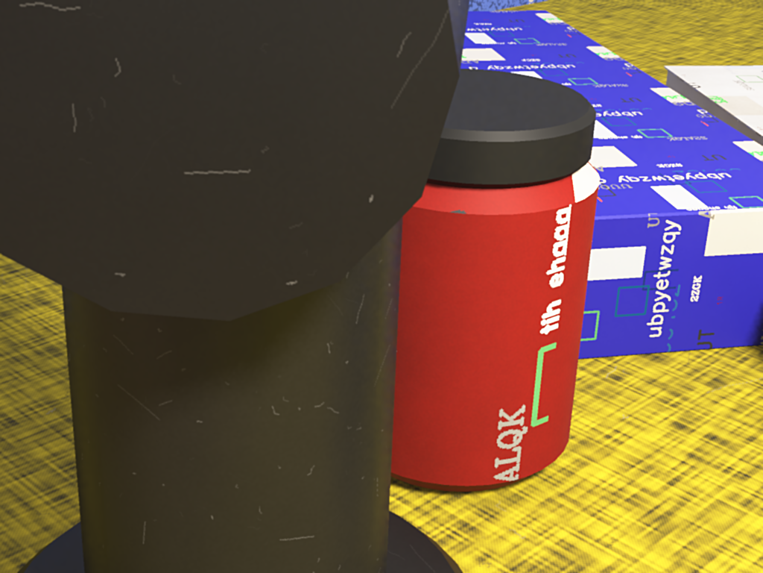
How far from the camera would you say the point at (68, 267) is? Measured from the camera, the point at (68, 267) is 16.9 cm away.
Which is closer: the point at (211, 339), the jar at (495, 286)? Between the point at (211, 339) and the jar at (495, 286), the one that comes first in depth is the point at (211, 339).
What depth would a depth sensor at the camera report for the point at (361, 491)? The camera sees the point at (361, 491) at a depth of 21.2 cm.
